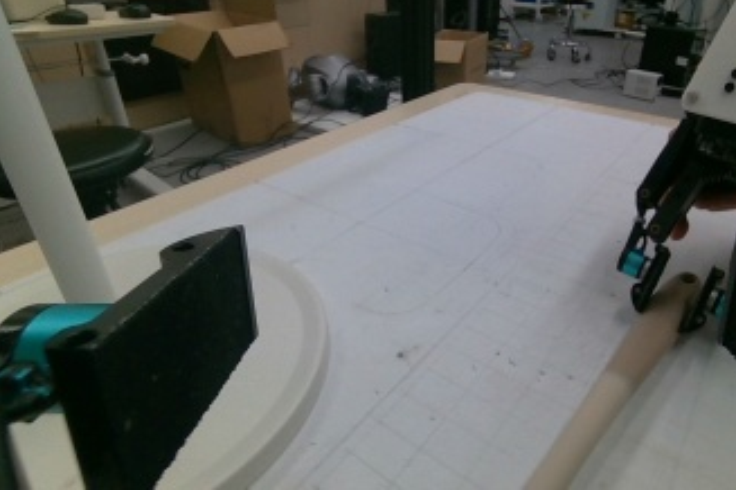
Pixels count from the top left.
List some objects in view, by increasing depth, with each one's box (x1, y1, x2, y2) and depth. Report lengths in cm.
- black computer mouse: [45, 9, 88, 25]; 126.7 cm
- black computer mouse: [117, 4, 151, 18]; 144.2 cm
- white pole: [92, 40, 131, 126]; 165.5 cm
- cardboard box: [434, 29, 488, 90]; 266.8 cm

